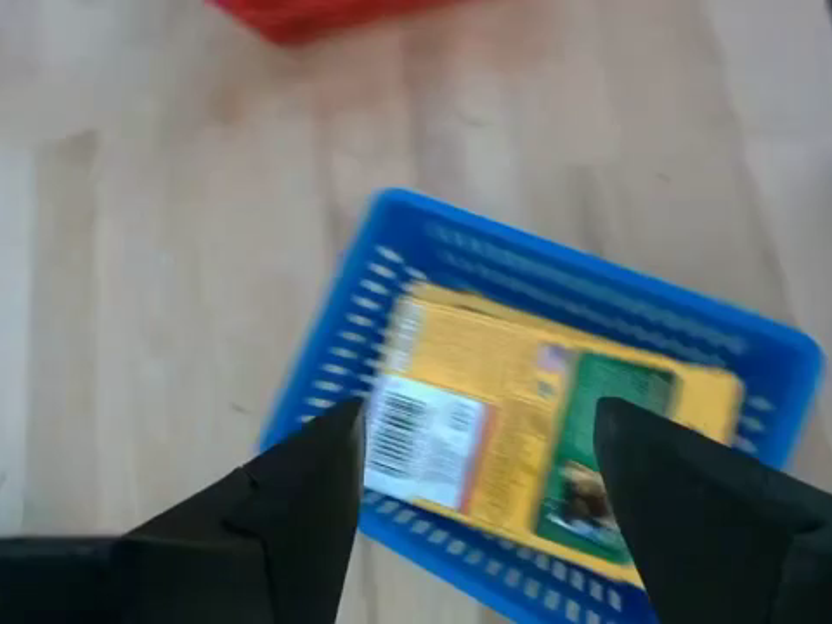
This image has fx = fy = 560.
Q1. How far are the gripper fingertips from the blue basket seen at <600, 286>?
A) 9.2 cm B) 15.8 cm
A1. A

